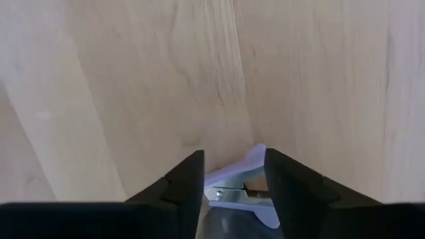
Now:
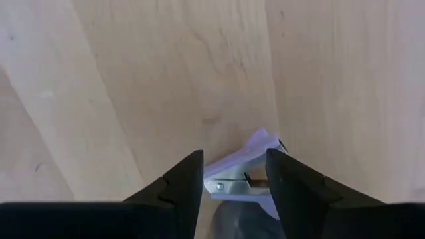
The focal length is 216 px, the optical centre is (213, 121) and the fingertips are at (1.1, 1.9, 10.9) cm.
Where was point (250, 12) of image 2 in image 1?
[226, 51]
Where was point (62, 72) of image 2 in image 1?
[58, 96]
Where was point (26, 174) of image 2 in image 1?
[18, 186]
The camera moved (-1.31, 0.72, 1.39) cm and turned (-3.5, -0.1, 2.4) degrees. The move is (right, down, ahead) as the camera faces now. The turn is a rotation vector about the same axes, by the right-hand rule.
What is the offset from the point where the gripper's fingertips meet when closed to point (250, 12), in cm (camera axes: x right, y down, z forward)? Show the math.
Match in image 1: (226, 51)
Lens distortion: small
Without the rotation = (226, 51) rotated by (3.5, 0.1, -2.4) degrees = (223, 36)
Shift in x = 223 − 250 = -27 px
Pixels from centre = 223 − 213 = 10 px
Depth = (focal length × move right − pixels from centre × move ahead) / shift = (216 × (-1.31) − 10 × 1.39) / (-27) = (-282.96 − 13.9) / (-27) = -296.86 / (-27) = 11.0 cm
Right of the camera = (x − centre x) × depth / focal length = (250 − 213) × 11.0 / 216 = 1.9 cm
Down from the camera = (y − centre y) × depth / focal length = (12 − 121) × 11.0 / 216 = -5.6 cm
Offset = (right, down, depth) − fingertips = (1.9, -5.6, 11.0) − (1.1, 1.9, 10.9) = (0.8, -7.5, 0.1) cm
Between the fingers? no
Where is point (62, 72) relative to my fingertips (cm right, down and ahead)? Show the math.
Match in image 1: (58, 96)
Lens distortion: small, but the point shifts too little to triangulate reliably
Depth ≈ 11.5 cm
Right of the camera ≈ -8.2 cm
Down from the camera ≈ -2.7 cm
Offset = (right, down, depth) − fingertips = (-8.2, -2.7, 11.5) − (1.1, 1.9, 10.9) = (-9.3, -4.6, 0.6) cm
Between the fingers? no
